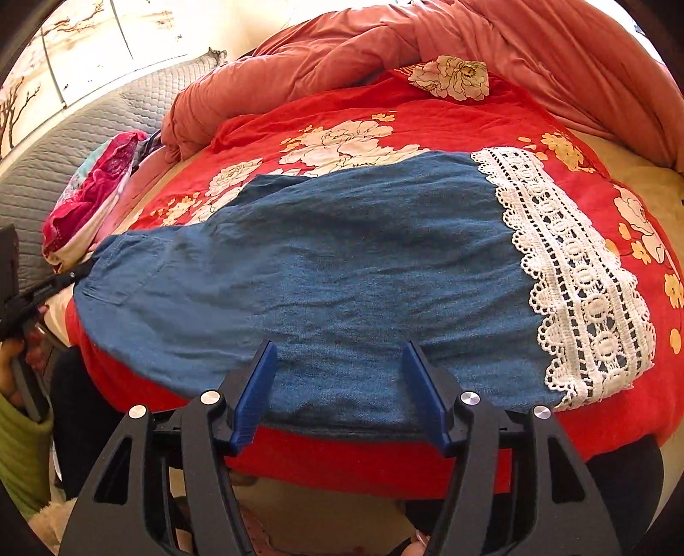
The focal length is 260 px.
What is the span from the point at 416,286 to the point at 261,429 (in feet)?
0.358

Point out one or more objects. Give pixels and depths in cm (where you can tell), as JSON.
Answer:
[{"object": "red floral bedspread", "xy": [364, 107], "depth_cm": 44.8}, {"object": "puffy salmon duvet", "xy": [427, 38]}, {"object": "stiff white lace hem", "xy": [576, 278]}, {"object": "blue pants", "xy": [342, 278], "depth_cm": 14.7}]

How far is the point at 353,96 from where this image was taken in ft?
1.483

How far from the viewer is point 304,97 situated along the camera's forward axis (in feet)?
1.648

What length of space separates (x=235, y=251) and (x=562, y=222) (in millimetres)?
231

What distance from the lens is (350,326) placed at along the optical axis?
125 mm

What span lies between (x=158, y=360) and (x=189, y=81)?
6.222 ft

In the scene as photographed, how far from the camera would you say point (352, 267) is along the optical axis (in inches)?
5.96

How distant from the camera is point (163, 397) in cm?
14.4

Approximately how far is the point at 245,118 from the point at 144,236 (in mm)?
485

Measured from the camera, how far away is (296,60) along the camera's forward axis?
47.8cm

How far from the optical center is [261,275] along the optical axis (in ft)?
0.553

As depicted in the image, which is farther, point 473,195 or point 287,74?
point 287,74

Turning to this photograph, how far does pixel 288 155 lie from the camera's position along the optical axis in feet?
1.194

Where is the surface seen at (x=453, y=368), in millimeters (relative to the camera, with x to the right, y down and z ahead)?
(48, 37, 98)

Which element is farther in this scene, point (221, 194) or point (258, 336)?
point (221, 194)

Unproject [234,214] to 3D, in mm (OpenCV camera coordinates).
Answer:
(-95, -61, 218)

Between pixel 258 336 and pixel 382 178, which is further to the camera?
pixel 382 178
